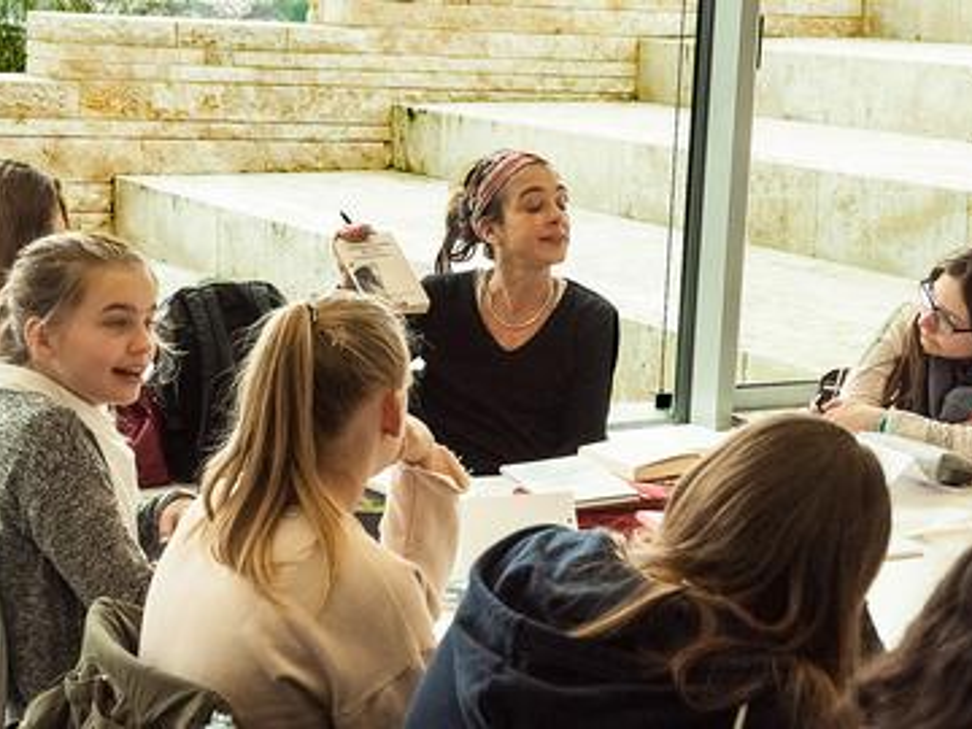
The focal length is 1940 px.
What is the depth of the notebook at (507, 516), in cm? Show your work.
Opposite edges: (450, 576), (576, 510)
True span ≈ 20.9 cm
Apparent span = √((576 - 450)² + (576 - 510)²) = 142 px
Distance = focal length · true span / apparent span = 1940 · 20.9 / 142 = 285.5 cm
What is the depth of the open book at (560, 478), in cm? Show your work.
Opposite edges: (506, 465), (629, 499)
True span ≈ 20.9 cm
Apparent span = √((629 - 506)² + (499 - 465)²) = 128 px
Distance = focal length · true span / apparent span = 1940 · 20.9 / 128 = 316.8 cm
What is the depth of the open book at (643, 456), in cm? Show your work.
Opposite edges: (577, 453), (727, 433)
True span ≈ 26.1 cm
Apparent span = √((727 - 577)² + (453 - 433)²) = 151 px
Distance = focal length · true span / apparent span = 1940 · 26.1 / 151 = 335.3 cm
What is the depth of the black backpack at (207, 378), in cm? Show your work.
Opposite edges: (262, 280), (171, 479)
True span ≈ 41.3 cm
Apparent span = √((262 - 171)² + (479 - 280)²) = 219 px
Distance = focal length · true span / apparent span = 1940 · 41.3 / 219 = 365.9 cm
